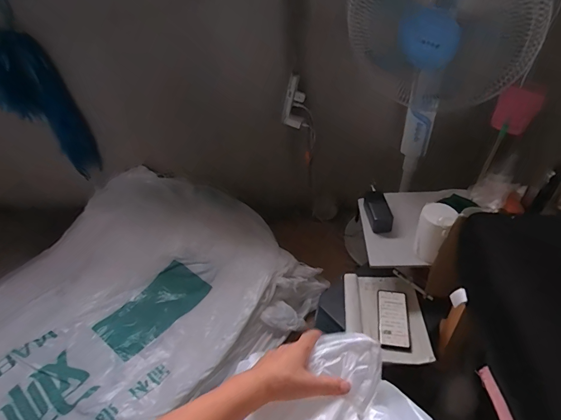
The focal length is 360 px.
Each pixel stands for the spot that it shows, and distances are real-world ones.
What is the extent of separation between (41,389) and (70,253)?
0.53 meters

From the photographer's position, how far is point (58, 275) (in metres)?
1.36

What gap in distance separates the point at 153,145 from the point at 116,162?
172 millimetres

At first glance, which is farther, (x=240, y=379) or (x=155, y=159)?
(x=155, y=159)

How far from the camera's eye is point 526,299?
1.731ft

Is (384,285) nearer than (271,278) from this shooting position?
Yes

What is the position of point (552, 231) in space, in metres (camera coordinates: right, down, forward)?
(0.452, 0.036, 0.585)

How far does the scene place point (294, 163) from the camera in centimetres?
154.1

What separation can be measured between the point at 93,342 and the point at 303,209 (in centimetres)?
91.1

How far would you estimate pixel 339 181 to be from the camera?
158.7 centimetres

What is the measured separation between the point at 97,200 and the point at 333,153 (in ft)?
3.31

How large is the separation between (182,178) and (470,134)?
1.12 metres

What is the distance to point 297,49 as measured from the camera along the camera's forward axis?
1.29 meters

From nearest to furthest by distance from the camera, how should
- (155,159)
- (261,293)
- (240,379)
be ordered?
(240,379) → (261,293) → (155,159)

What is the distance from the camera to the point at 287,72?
4.339 feet

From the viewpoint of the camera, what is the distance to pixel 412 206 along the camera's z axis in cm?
103.4

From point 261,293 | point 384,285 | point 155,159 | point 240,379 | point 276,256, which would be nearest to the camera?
point 240,379

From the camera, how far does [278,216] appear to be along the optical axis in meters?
1.56

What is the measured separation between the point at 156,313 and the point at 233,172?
0.62 meters

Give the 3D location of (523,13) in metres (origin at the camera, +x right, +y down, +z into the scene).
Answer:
(0.488, -0.396, 0.713)

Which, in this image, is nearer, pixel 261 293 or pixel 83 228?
pixel 261 293

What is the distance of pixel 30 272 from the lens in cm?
139.7

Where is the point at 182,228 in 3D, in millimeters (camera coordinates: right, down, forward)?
(-409, 79, 1525)
